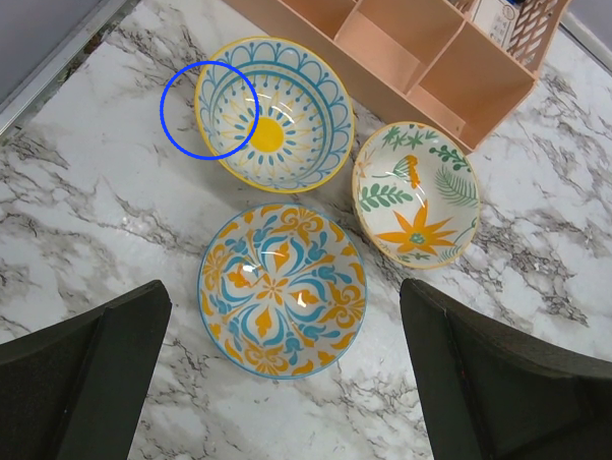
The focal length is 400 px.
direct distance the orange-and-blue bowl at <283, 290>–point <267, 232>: 4.9 centimetres
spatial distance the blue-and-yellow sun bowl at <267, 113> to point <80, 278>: 19.4 centimetres
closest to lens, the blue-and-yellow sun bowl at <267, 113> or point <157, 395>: point <157, 395>
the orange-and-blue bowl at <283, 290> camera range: 31.9 centimetres
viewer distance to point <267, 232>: 30.6 centimetres
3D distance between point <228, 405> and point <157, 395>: 5.3 centimetres
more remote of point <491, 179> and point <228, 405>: point <491, 179>
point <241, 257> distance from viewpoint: 30.7 centimetres
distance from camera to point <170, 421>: 28.4 centimetres
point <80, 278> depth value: 28.2 centimetres
